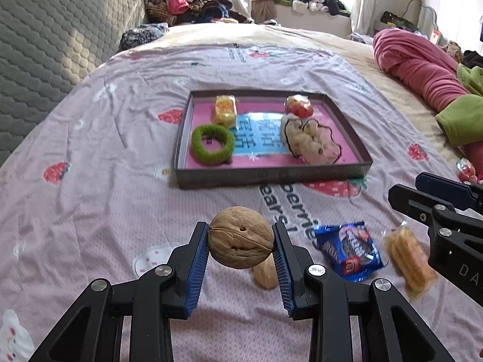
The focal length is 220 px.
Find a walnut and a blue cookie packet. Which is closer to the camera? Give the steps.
Walnut: at (241, 236), depth ~ 10.1 cm
Blue cookie packet: at (352, 251), depth ~ 20.5 cm
Comparison: 10.1 < 20.5
Answer: walnut
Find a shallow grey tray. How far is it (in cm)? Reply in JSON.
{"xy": [191, 178], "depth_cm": 29.3}
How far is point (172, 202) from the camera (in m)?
0.28
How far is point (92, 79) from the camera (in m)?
0.53
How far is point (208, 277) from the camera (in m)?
0.21
